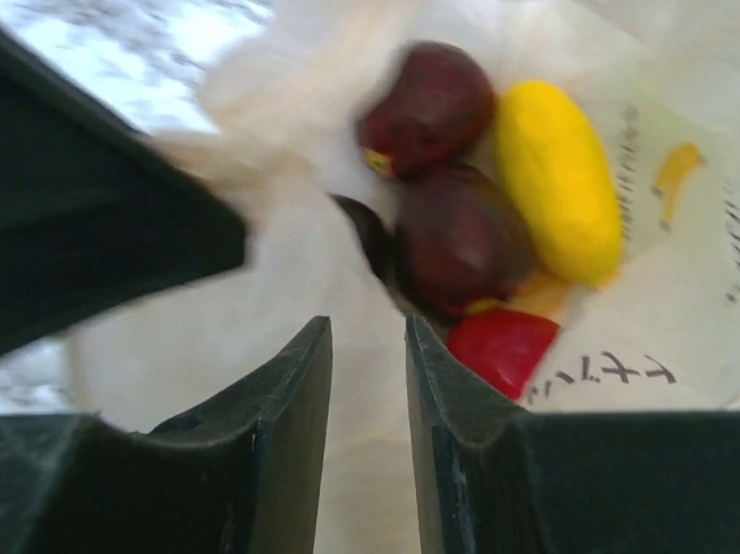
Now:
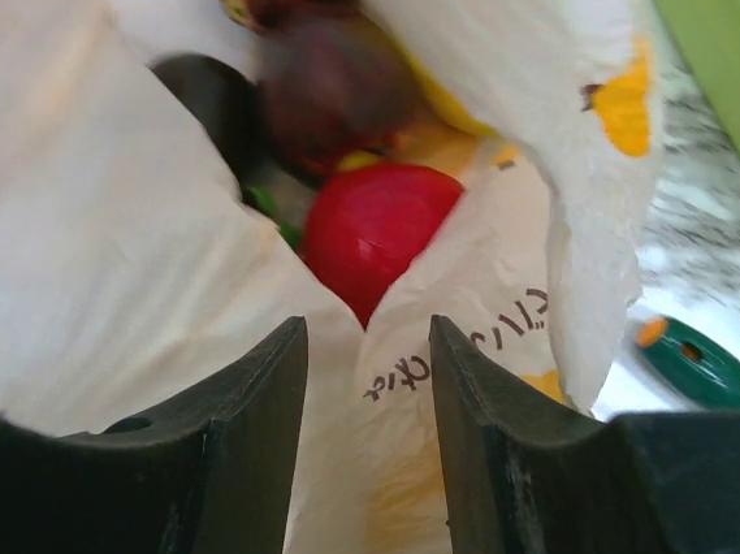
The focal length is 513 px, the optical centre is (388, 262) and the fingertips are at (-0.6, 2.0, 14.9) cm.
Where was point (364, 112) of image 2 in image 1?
[492, 266]
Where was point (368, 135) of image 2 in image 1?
[495, 286]
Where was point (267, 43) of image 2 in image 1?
[403, 193]
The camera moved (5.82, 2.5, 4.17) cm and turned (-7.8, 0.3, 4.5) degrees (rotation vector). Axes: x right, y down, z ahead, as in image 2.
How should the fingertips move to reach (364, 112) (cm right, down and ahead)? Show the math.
Same point in image 1: (492, 266)
Lens distortion: small
With the camera's turn undone = (492, 266) rotated by (7.8, -0.3, -4.5) degrees = (487, 188)
Shift in x = 487 − 364 = 123 px
Pixels from centre = 487 − 388 = 99 px
Depth = (focal length × move right − pixels from centre × move ahead) ÷ shift = (513 × 5.82 − 99 × 4.17) ÷ 123 = (2985.66 − 412.83) ÷ 123 = 2572.83 ÷ 123 = 20.9 cm
Right of the camera = (x − centre x) × depth ÷ focal length = (364 − 388) × 20.9 ÷ 513 = -1.0 cm
Down from the camera = (y − centre y) × depth ÷ focal length = (112 − 262) × 20.9 ÷ 513 = -6.1 cm
Offset = (right, down, depth) − fingertips = (-1.0, -6.1, 20.9) − (-0.6, 2.0, 14.9) = (-0.4, -8.1, 6.0) cm
Would the fingertips close on that exact spot? no
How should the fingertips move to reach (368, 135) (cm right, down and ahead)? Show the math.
Same point in image 1: (495, 286)
Lens distortion: small
With the camera's turn undone = (495, 286) rotated by (7.8, -0.3, -4.5) degrees = (491, 208)
Shift in x = 491 − 368 = 123 px
Pixels from centre = 491 − 388 = 103 px
Depth = (focal length × move right − pixels from centre × move ahead) ÷ shift = (513 × 5.82 − 103 × 4.17) ÷ 123 = (2985.66 − 429.51) ÷ 123 = 2556.15 ÷ 123 = 20.8 cm
Right of the camera = (x − centre x) × depth ÷ focal length = (368 − 388) × 20.8 ÷ 513 = -0.8 cm
Down from the camera = (y − centre y) × depth ÷ focal length = (135 − 262) × 20.8 ÷ 513 = -5.1 cm
Offset = (right, down, depth) − fingertips = (-0.8, -5.1, 20.8) − (-0.6, 2.0, 14.9) = (-0.2, -7.1, 5.9) cm
Would the fingertips close on that exact spot? no
